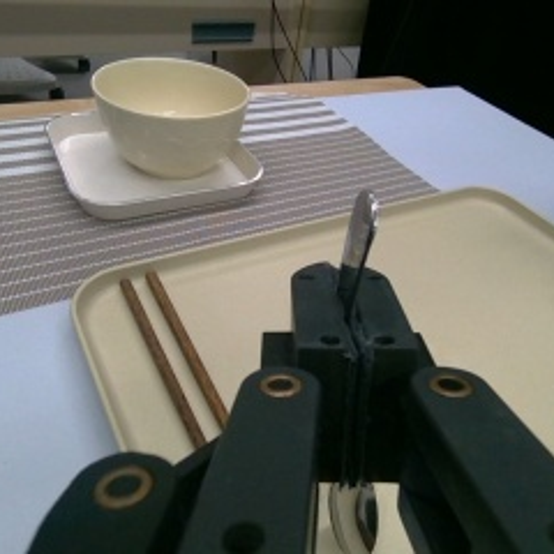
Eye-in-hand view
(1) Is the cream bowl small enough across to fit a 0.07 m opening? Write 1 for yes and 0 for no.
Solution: 0
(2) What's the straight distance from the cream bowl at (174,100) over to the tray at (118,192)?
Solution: 0.111 m
